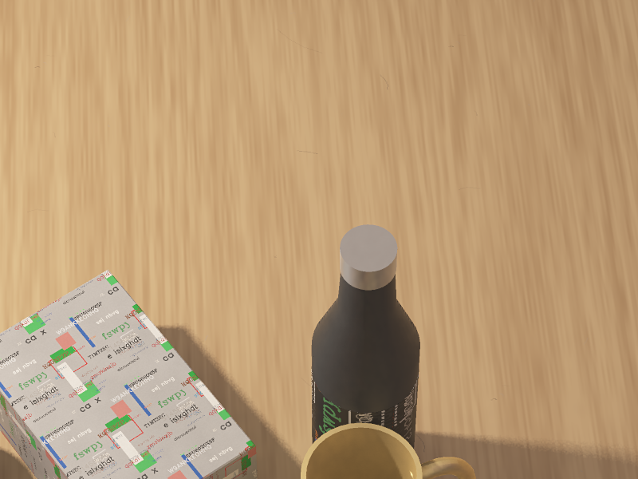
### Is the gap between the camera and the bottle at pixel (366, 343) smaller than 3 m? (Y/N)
Y.

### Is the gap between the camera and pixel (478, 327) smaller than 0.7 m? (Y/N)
N.

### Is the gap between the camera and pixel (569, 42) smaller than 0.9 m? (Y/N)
N.

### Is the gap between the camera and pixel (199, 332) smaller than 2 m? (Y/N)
Y.

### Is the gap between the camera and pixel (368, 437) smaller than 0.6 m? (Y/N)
N.

